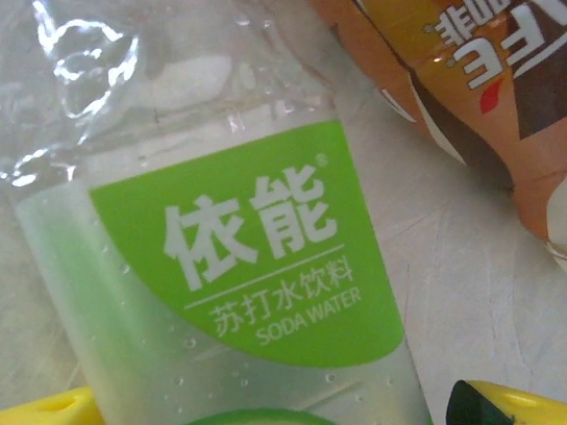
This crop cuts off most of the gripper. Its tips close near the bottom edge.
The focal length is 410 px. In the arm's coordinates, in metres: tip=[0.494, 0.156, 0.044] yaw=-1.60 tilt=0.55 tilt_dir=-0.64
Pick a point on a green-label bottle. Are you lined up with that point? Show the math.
Green-label bottle: pixel (254, 313)
Going straight down, the gripper lands at: (287, 405)
Error right in the image ≈ -0.015 m
Error up in the image ≈ 0.027 m
Image right, in the arm's axes = (cos(yaw), sin(yaw)) = (cos(-1.60), sin(-1.60)) = (-0.029, -1.000)
Image up, in the arm's axes = (-sin(yaw), cos(yaw)) = (1.000, -0.029)
Move = error right · image right + error up · image up = -0.015 · (-0.029, -1.000) + 0.027 · (1.000, -0.029) = (0.027, 0.014) m
Goal = tip + move = (0.494, 0.156) + (0.027, 0.014) = (0.521, 0.170) m
Distance to move = √(0.027² + 0.014²) = 0.030 m
Lined up (within 0.02 m)? 0.030 ≥ 0.02, so no
